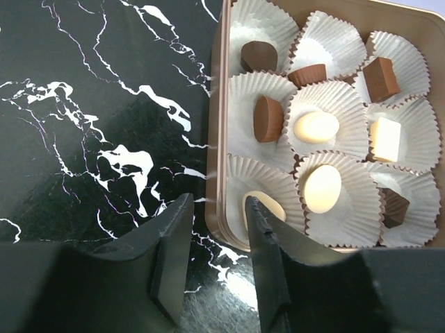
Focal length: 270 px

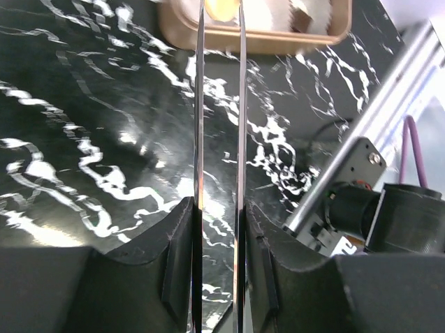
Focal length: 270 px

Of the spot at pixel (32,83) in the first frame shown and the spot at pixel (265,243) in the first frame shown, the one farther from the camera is the spot at pixel (32,83) in the first frame shown.
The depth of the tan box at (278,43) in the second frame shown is 268 millimetres.
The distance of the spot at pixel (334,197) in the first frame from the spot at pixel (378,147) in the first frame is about 62 millimetres.
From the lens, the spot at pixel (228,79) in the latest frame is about 298 millimetres away.
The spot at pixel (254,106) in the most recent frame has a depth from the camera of 313 millimetres.
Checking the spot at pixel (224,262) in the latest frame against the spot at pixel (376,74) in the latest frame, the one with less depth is the spot at pixel (224,262) in the latest frame.
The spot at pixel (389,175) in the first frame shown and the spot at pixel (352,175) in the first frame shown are 46 millimetres apart.
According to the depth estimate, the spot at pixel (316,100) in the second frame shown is 348 millimetres from the camera.
